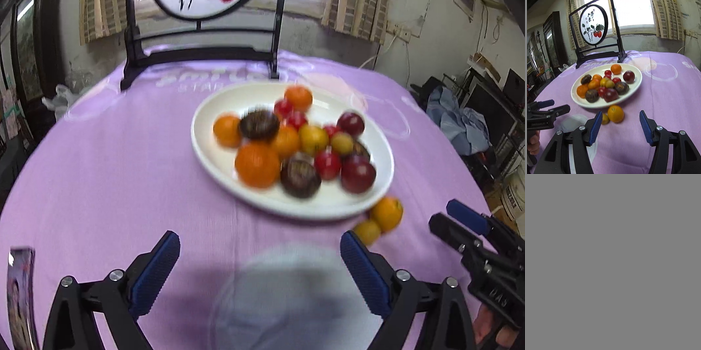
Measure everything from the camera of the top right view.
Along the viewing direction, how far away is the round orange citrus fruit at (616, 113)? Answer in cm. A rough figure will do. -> 16 cm
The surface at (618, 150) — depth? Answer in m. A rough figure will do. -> 0.13 m
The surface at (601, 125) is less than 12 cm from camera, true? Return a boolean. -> False
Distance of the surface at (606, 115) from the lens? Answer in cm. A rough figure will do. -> 18 cm
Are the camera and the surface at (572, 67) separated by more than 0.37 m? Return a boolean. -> True
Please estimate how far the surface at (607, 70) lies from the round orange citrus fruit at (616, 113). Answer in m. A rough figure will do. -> 0.21 m
